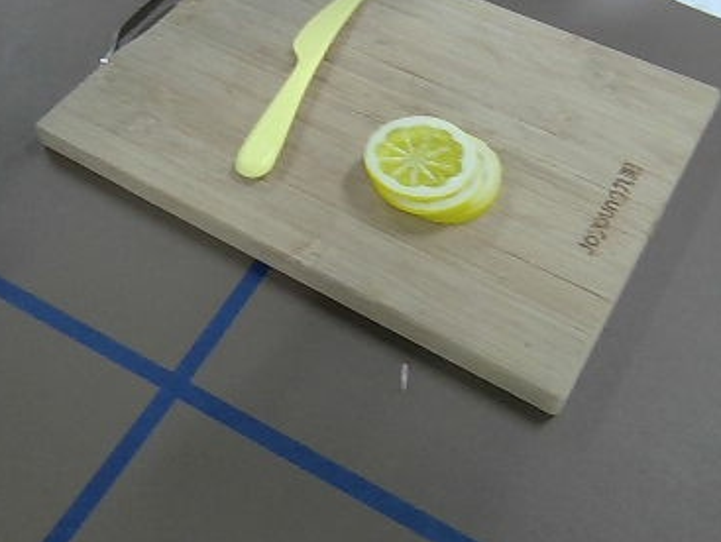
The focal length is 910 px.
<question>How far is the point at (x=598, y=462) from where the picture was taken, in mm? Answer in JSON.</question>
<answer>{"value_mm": 424}</answer>
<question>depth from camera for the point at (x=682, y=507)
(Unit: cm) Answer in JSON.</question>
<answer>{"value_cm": 41.3}</answer>
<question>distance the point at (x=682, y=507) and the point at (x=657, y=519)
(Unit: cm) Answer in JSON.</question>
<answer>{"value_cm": 1.3}</answer>
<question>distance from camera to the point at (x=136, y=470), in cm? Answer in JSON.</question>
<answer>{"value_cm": 41.6}</answer>
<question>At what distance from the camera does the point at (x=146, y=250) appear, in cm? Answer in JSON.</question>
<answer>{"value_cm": 48.6}</answer>
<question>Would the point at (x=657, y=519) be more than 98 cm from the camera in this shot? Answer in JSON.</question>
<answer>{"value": false}</answer>
